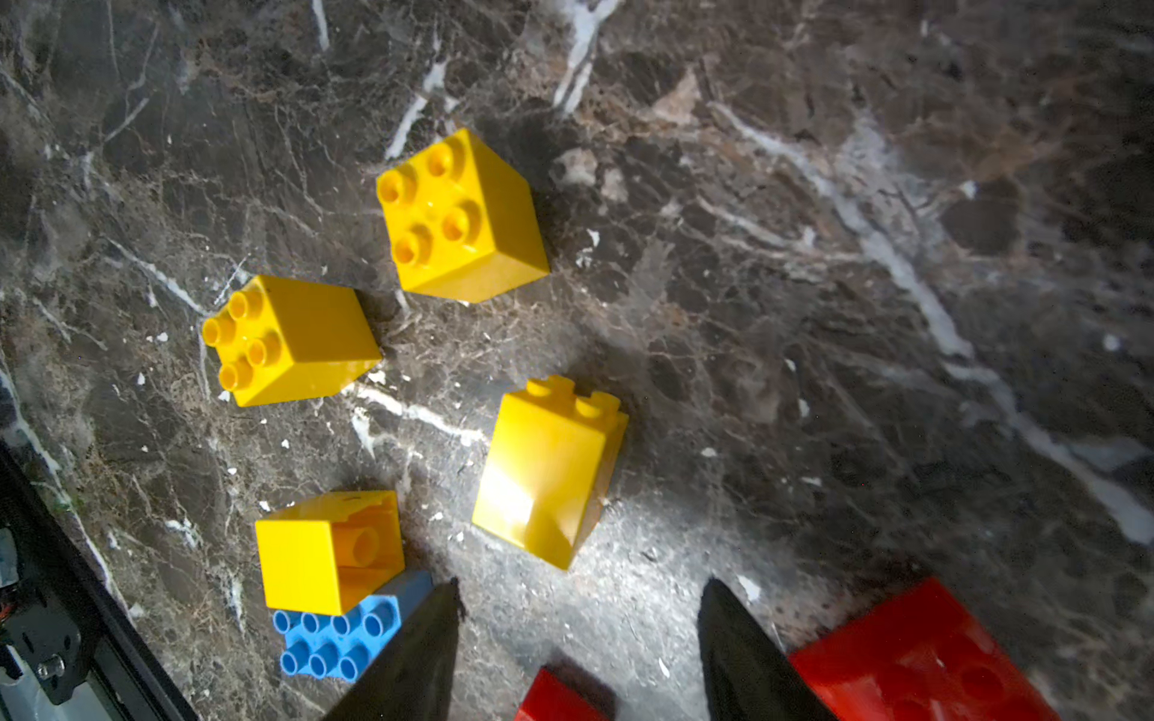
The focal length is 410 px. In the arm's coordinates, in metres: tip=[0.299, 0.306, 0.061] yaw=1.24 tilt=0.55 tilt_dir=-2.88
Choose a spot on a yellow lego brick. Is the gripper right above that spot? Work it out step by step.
Yellow lego brick: pixel (454, 199)
Spot straight below the gripper: (617, 527)
Offset right in the image: about -0.035 m
Offset up in the image: about 0.093 m
Image right, in the arm's axes = (cos(yaw), sin(yaw)) = (cos(1.24), sin(1.24)) = (0.325, 0.946)
Image up, in the arm's axes = (-sin(yaw), cos(yaw)) = (-0.946, 0.325)
Move = offset right * image right + offset up * image up = -0.035 * (0.325, 0.946) + 0.093 * (-0.946, 0.325) = (-0.099, -0.003) m
Target = tip + move = (0.299, 0.306) + (-0.099, -0.003) = (0.200, 0.303) m
Distance to move = sqrt((-0.099)^2 + (-0.003)^2) = 0.099 m
Lined up (within 0.02 m)? 0.099 >= 0.02, so no
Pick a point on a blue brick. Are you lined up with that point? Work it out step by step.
Blue brick: pixel (334, 647)
Spot straight below the gripper: (617, 527)
Offset right in the image: about -0.111 m
Offset up in the image: about -0.053 m
Image right, in the arm's axes = (cos(yaw), sin(yaw)) = (cos(1.24), sin(1.24)) = (0.325, 0.946)
Image up, in the arm's axes = (-sin(yaw), cos(yaw)) = (-0.946, 0.325)
Move = offset right * image right + offset up * image up = -0.111 * (0.325, 0.946) + (-0.053) * (-0.946, 0.325) = (0.014, -0.122) m
Target = tip + move = (0.299, 0.306) + (0.014, -0.122) = (0.313, 0.184) m
Distance to move = sqrt(0.014^2 + (-0.122)^2) = 0.123 m
Lined up (within 0.02 m)? 0.123 >= 0.02, so no
